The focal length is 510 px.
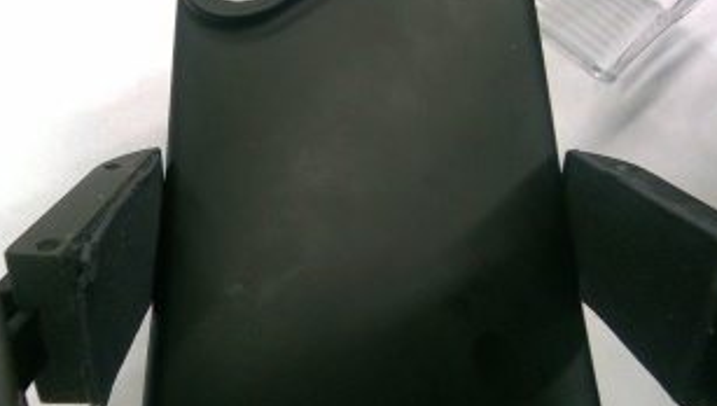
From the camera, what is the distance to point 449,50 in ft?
0.304

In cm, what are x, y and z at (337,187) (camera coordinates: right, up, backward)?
(-0.4, 0.3, -8.5)

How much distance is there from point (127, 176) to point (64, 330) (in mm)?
27

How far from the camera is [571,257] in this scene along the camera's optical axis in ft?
0.284

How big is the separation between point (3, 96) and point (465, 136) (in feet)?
0.525

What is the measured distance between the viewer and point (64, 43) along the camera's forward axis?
178 mm

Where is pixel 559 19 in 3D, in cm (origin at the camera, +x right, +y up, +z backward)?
(10.5, 9.7, -27.2)

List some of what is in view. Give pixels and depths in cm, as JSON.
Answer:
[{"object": "case", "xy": [363, 185], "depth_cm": 8.6}]

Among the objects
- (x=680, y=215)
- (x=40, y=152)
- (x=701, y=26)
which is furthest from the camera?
(x=701, y=26)

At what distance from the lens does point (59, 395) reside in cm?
6.4

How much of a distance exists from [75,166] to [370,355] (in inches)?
5.02

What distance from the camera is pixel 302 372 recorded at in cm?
7.8

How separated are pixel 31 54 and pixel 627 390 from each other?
9.37 inches

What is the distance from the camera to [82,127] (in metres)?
0.164

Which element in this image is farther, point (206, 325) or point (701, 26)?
point (701, 26)

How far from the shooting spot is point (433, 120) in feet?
0.293

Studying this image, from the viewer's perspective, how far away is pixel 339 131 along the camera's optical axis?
8.8 centimetres
